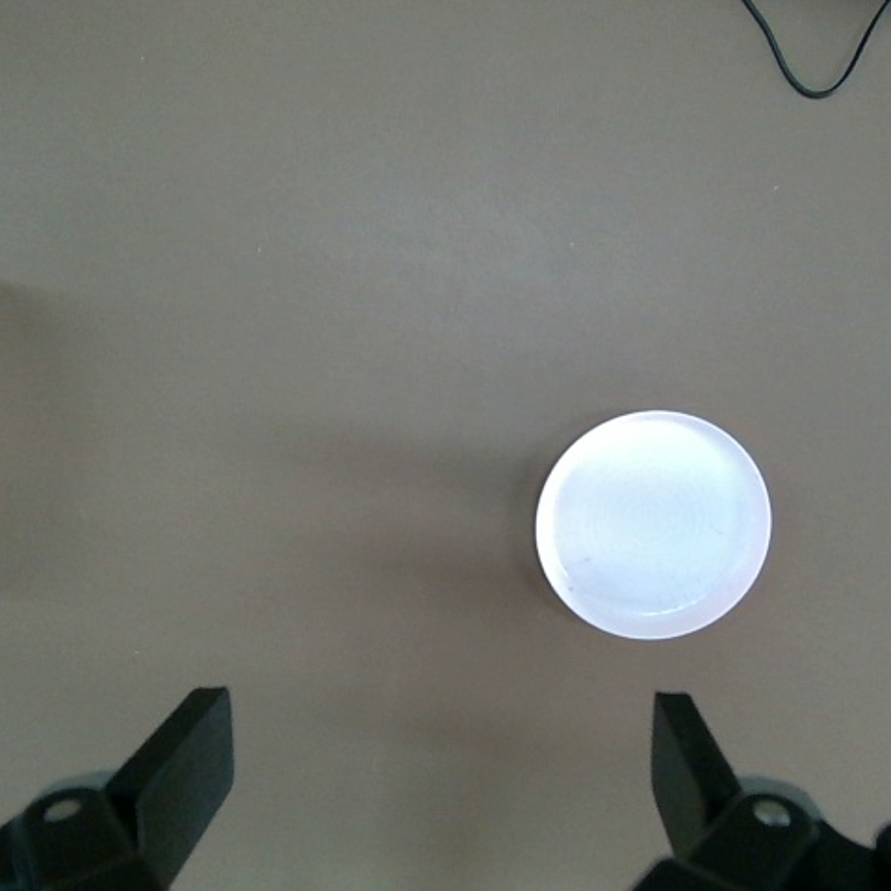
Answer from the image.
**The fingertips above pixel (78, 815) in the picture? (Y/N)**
Y.

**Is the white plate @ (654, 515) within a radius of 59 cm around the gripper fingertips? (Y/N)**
Y.

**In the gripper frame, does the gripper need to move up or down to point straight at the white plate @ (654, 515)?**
Down.

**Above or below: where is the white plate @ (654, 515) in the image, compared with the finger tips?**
Above.

